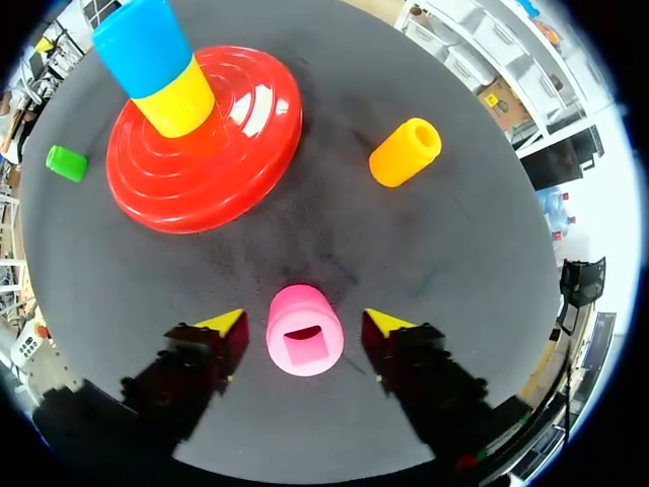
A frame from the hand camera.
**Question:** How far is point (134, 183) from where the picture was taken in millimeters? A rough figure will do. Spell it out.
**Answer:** one hundred seven millimetres

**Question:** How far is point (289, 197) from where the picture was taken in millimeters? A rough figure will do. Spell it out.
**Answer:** one hundred forty millimetres

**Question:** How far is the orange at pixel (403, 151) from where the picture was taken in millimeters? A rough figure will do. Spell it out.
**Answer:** one hundred seven millimetres

